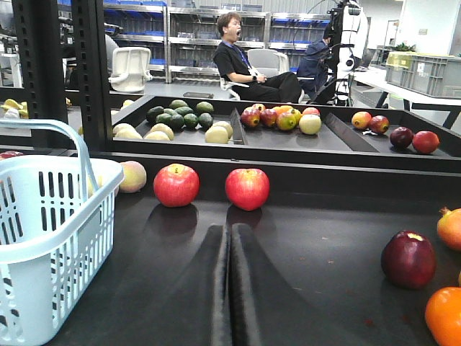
Input: After img = np.flipud(img), which side of the orange at pixel (442, 315) is the handle on, left or right?
Options: right | left
Output: left
Input: Does nudging the orange at pixel (442, 315) toward the left edge of the picture mean closing in on the handle sideways?
Options: yes | no
Output: yes
